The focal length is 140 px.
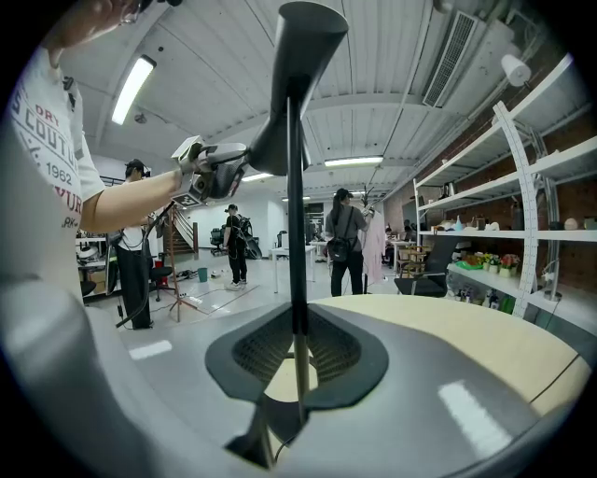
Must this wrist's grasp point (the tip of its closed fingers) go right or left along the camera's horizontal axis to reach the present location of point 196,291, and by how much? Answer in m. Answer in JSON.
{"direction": "left", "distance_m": 1.930}

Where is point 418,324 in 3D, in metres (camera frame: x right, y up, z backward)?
(0.370, -0.280, -0.323)

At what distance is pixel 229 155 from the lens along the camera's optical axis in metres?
0.24

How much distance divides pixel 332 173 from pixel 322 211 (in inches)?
52.22

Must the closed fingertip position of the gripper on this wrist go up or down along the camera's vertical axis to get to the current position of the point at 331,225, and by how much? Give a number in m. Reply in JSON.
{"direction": "up", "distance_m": 0.178}

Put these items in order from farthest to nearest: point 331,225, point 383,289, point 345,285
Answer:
point 345,285 > point 383,289 > point 331,225

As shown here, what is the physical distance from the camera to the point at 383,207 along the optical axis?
16.700 ft

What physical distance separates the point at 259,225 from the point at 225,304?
3.22 meters

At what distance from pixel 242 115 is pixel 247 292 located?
2.97m

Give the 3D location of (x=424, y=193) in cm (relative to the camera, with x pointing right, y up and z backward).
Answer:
(232.6, 79.4, -208.4)

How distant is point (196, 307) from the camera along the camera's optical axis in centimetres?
160.7

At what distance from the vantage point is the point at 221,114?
158.6 centimetres

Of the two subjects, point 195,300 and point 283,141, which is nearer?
point 283,141

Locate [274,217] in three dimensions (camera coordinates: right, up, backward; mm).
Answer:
(-936, 636, -4906)

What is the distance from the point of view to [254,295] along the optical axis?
2.24 meters

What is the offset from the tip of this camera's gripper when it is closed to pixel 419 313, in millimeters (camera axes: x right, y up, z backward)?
(430, -224, -272)

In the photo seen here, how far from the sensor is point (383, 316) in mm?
414

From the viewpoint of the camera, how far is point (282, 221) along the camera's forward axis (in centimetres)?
507.8

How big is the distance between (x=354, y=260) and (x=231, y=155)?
1631 mm

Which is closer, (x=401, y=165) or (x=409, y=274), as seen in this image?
(x=409, y=274)

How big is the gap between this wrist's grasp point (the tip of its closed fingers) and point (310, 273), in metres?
3.49

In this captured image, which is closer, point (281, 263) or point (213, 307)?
point (213, 307)

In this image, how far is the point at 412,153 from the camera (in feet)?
8.37

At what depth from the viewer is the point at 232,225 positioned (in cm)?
254.1

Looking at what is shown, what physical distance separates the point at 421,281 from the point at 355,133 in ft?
8.65

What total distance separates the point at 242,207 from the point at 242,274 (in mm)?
2895

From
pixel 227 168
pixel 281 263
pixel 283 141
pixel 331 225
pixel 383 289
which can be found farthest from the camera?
pixel 281 263
